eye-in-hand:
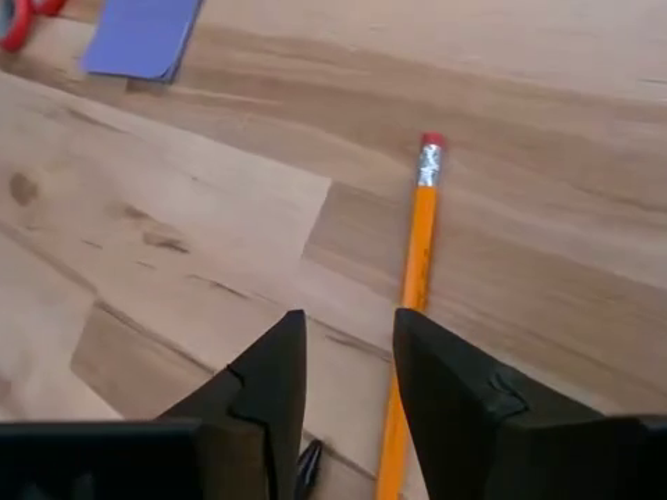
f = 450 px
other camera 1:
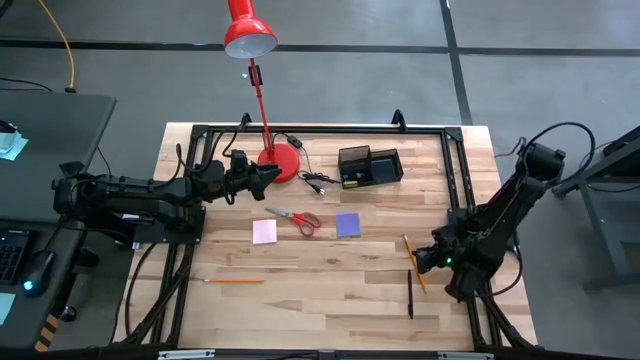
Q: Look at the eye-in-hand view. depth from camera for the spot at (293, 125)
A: Somewhere near 7.3 inches.
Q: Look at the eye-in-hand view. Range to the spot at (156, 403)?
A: Maybe 7.6 inches.
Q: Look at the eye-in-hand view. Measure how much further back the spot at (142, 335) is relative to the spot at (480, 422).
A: Approximately 5.4 inches.
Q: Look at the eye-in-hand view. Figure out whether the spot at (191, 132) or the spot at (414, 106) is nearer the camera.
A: The closer one is the spot at (414, 106).
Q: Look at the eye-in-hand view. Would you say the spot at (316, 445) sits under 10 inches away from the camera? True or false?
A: true
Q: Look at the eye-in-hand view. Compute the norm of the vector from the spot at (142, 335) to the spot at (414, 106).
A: Around 6.1 inches, point to point.
